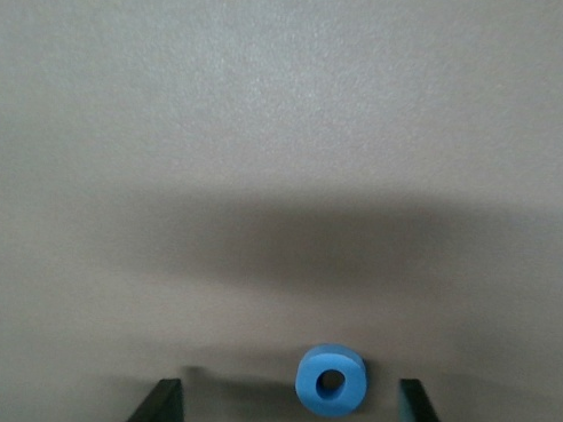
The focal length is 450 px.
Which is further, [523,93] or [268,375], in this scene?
[268,375]

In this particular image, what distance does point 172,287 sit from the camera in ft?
0.528

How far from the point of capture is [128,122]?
155 millimetres

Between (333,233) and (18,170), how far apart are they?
0.111 meters

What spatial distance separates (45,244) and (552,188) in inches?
7.01

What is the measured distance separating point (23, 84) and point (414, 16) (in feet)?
0.431

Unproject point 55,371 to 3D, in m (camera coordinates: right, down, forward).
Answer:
(-0.084, 0.060, 0.169)

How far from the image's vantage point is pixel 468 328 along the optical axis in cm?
15.3

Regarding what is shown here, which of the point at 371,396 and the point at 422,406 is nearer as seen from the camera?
the point at 422,406

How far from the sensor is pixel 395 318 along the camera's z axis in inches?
6.12

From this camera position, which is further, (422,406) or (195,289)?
(195,289)

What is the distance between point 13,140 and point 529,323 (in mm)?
192

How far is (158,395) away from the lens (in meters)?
0.141

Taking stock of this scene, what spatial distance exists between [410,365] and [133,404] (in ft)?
0.343

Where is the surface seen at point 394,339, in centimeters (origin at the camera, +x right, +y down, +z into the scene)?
(4.1, 4.7, 15.7)

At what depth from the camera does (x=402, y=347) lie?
0.514 feet

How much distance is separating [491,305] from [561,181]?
0.162 feet

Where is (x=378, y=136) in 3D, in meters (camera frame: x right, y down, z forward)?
(0.033, -0.025, 0.148)

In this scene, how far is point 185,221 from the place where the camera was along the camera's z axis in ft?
0.517

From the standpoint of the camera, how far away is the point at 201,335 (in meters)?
0.162

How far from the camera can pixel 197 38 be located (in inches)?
5.87
